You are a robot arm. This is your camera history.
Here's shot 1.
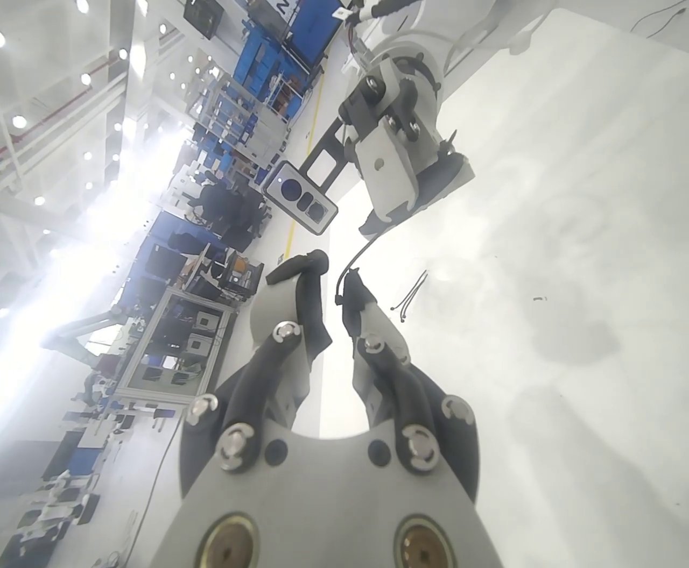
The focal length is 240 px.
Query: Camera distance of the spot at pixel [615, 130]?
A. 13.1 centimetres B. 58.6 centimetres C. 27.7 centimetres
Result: C
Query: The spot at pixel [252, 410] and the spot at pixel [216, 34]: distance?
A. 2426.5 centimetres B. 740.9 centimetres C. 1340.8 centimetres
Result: B
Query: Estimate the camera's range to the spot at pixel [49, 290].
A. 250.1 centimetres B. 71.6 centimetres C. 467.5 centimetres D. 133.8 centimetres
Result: C
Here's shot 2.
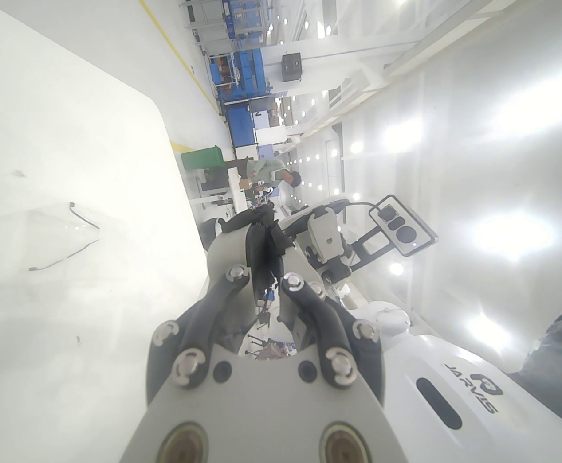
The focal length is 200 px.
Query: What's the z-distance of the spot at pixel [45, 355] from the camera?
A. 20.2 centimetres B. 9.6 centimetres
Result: A
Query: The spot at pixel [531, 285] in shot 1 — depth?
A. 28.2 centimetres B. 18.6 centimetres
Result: A
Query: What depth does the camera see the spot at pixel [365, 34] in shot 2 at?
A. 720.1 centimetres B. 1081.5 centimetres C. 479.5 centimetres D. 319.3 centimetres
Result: C
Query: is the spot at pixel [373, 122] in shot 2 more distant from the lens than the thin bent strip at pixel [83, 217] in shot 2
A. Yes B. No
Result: A
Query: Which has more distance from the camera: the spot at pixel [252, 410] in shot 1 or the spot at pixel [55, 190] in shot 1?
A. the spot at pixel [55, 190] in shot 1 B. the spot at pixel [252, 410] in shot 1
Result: A
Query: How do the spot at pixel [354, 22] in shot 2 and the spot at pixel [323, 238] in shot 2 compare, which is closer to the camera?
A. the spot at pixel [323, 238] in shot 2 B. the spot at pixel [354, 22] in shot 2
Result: A
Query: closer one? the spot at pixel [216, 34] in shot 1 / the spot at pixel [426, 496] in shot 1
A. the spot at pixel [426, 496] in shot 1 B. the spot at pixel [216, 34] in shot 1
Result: A
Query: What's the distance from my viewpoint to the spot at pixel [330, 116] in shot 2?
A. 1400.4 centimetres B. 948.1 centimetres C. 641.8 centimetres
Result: C
